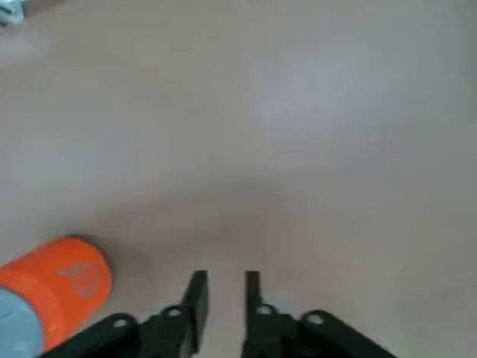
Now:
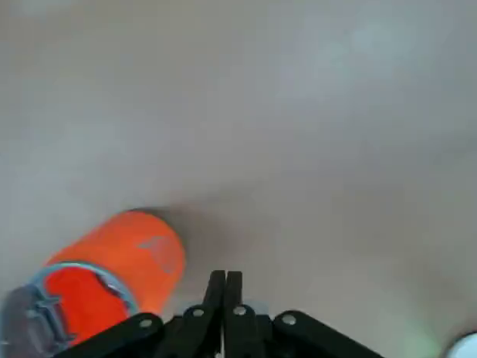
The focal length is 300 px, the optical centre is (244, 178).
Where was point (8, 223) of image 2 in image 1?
out of view
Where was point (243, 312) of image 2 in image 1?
on the gripper
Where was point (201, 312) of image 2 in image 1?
on the gripper
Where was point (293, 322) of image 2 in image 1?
on the gripper
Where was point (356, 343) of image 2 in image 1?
on the gripper
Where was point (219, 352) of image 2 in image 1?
on the gripper
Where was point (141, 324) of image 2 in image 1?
on the gripper
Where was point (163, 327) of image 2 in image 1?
on the gripper
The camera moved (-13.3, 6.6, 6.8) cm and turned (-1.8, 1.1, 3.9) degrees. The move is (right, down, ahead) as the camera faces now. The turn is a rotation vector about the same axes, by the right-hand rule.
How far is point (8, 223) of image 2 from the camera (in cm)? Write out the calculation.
In image 1: out of view, so can't triangulate
Depth ~ 64.9 cm
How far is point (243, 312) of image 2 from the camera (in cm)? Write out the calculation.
In image 1: it moves with the camera, so can't triangulate
Depth ~ 10.9 cm
